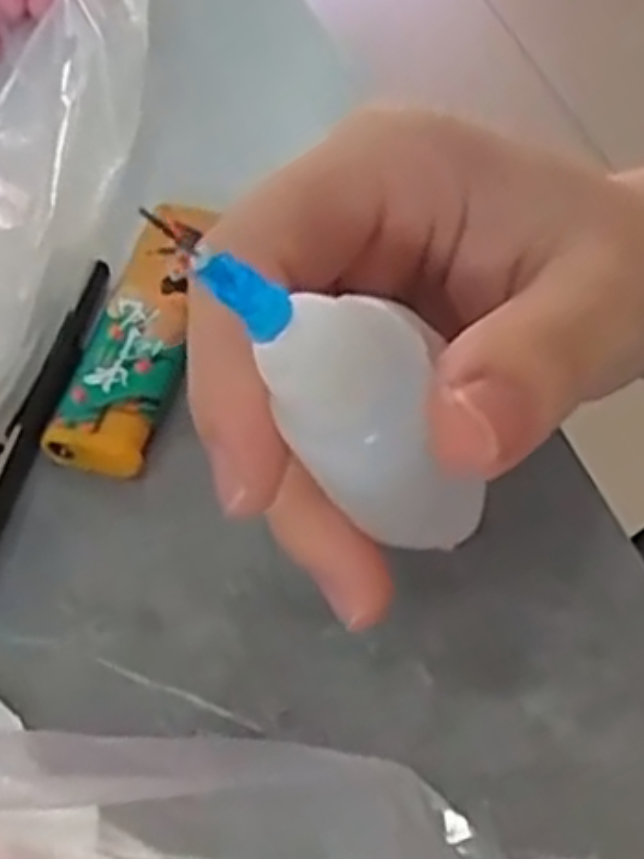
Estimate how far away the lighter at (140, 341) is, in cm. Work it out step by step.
Edge pixels: (201, 209), (83, 472)
True size ≈ 7.0 cm
Apparent size = √((201 − 83)² + (472 − 209)²) = 288 px
Focal length ≈ 1150 px
Depth = focal length × true size ÷ apparent size = 1150 × 7.0 ÷ 288 = 28.0 cm
